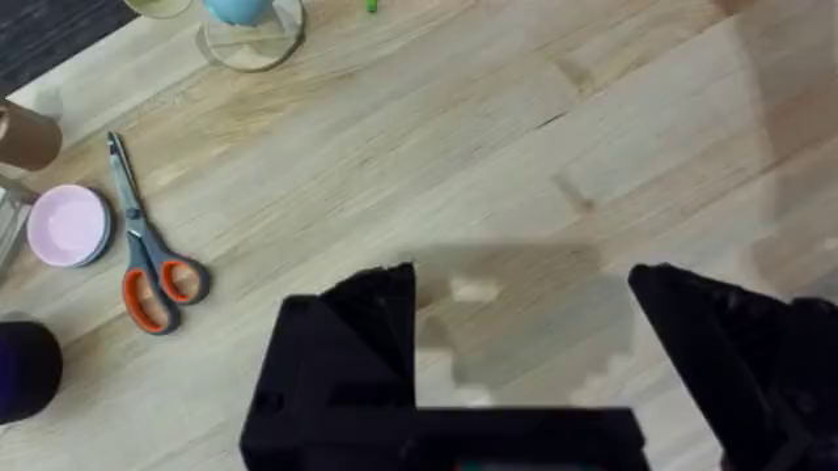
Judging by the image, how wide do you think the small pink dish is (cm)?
8.7 centimeters.
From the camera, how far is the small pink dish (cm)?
46.6 centimeters.
